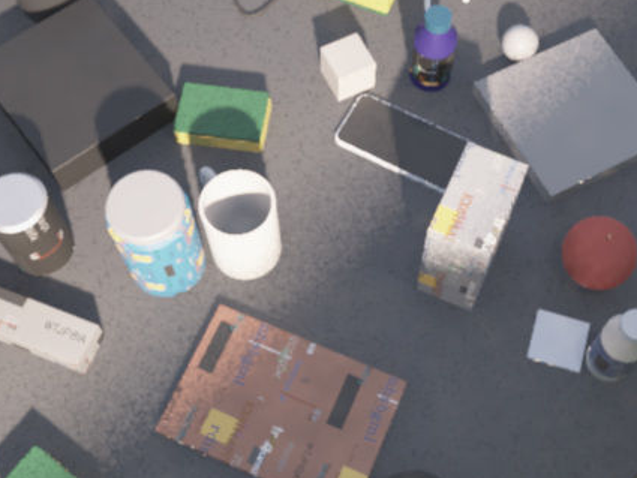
Please identify which of the spot at pixel <600, 45> and the box at <469, 225> is nearest the camera.
Answer: The box at <469, 225>.
What's the distance between the box at <469, 225> and the can at <27, 224>?
Answer: 430 millimetres.
depth from camera for the spot at pixel <582, 128>
Answer: 1117 millimetres.
